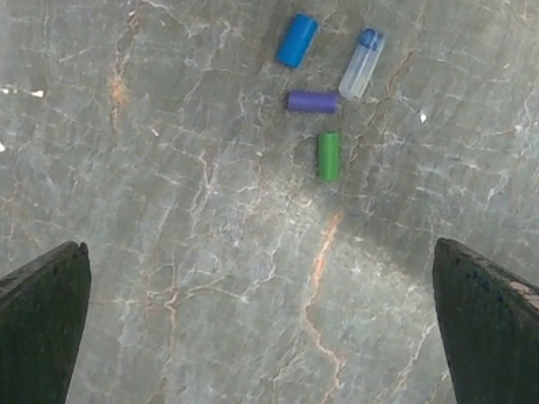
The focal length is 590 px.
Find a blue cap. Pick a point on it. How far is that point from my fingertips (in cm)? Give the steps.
Where the fingertips would meet: at (258, 252), depth: about 14.9 cm
Blue cap: at (302, 27), depth: about 36.0 cm
Ahead = object depth - fingertip depth = 36.0 - 14.9 = 21.1 cm
Right of the fingertips: about 2.4 cm
Down from the fingertips: about -11.1 cm
Total distance = sqrt(ahead^2 + right^2 + down^2) = sqrt(21.1^2 + 2.4^2 + (-11.1)^2) = 24.0 cm
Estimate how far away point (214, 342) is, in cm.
41.0
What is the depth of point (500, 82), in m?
0.363
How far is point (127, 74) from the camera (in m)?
0.391
